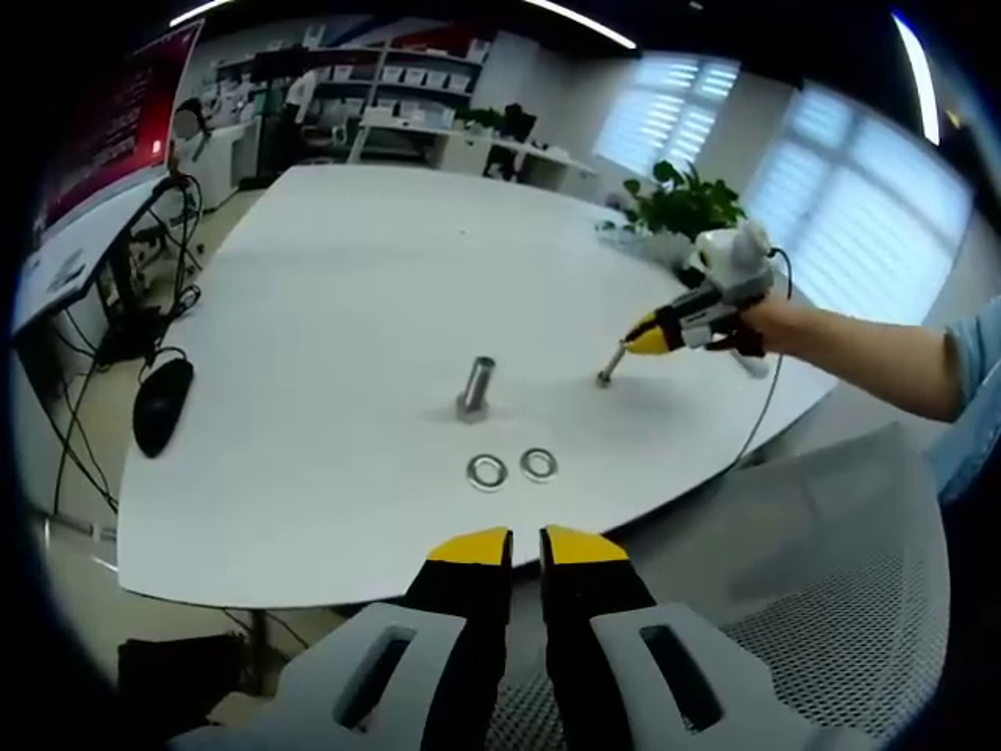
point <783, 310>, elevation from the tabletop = 21.5 centimetres
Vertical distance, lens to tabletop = 25.7 centimetres
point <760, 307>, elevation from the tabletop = 20.0 centimetres
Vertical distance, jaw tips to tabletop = 13.8 centimetres
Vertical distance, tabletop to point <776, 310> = 20.9 centimetres
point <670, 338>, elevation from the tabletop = 11.4 centimetres
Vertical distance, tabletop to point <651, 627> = 19.4 centimetres
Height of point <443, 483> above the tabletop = 0.0 centimetres
